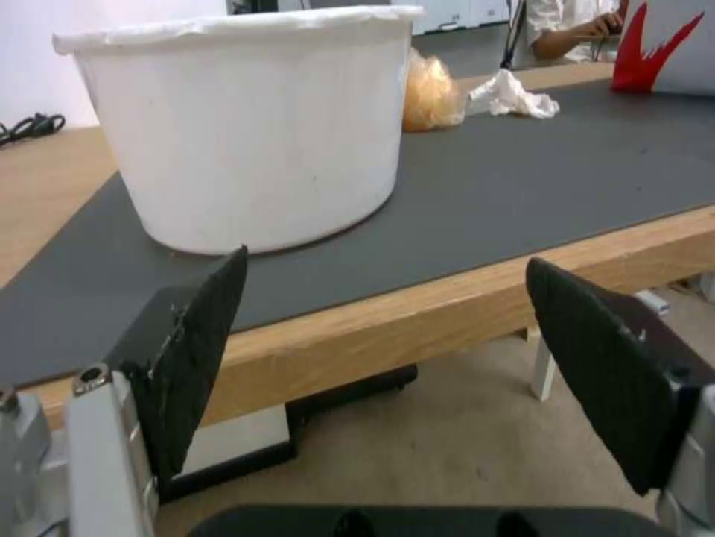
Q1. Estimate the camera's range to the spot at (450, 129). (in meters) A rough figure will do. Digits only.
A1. 0.42

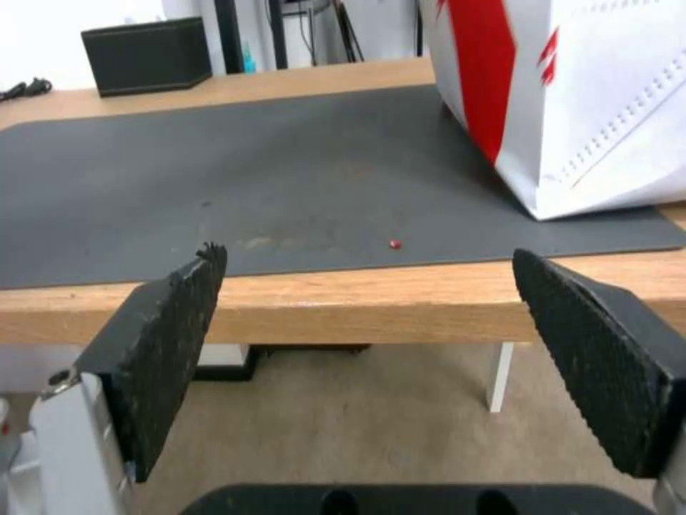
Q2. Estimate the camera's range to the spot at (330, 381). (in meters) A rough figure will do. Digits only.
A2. 1.18

